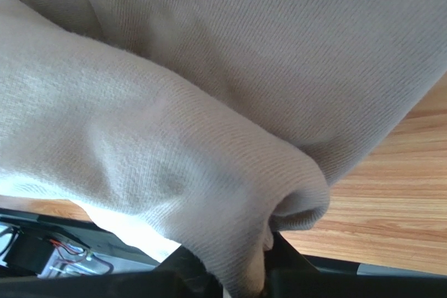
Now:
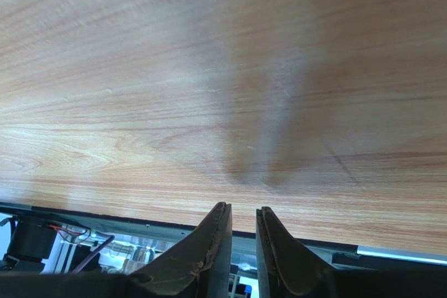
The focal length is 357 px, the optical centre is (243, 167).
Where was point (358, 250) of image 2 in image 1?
[359, 269]
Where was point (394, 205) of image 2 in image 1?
[400, 188]
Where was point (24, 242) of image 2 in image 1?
[21, 253]
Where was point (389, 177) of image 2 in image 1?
[399, 145]
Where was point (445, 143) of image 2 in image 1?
[445, 98]
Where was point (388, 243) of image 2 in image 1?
[389, 256]
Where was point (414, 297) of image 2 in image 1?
on the gripper
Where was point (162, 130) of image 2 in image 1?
hidden
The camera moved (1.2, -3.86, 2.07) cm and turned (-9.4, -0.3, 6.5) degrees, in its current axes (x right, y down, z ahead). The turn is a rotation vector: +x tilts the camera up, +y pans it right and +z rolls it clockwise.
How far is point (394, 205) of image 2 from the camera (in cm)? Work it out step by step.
Match in image 1: (400, 188)
Lens distortion: small
With the camera's turn undone = (400, 188) rotated by (9.4, 0.3, -6.5) degrees = (402, 111)
Disparity in y = 111 - 205 = -94 px
Pixels from centre = 111 - 167 = -56 px
Depth = (focal length * move down - pixels from centre * move ahead) / disparity = (357 * (-3.86) - (-56) * 2.07) / (-94) = (-1378.02 - (-115.92)) / (-94) = -1262.1 / (-94) = 13.4 cm
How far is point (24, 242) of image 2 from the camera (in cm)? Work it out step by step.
Match in image 1: (21, 253)
Lens distortion: small
With the camera's turn undone = (21, 253) rotated by (9.4, 0.3, -6.5) degrees = (38, 216)
Disparity in y = 216 - 242 = -26 px
Pixels from centre = 216 - 167 = 49 px
Depth = (focal length * move down - pixels from centre * move ahead) / disparity = (357 * (-3.86) - 49 * 2.07) / (-26) = (-1378.02 - 101.43) / (-26) = -1479.45 / (-26) = 56.9 cm
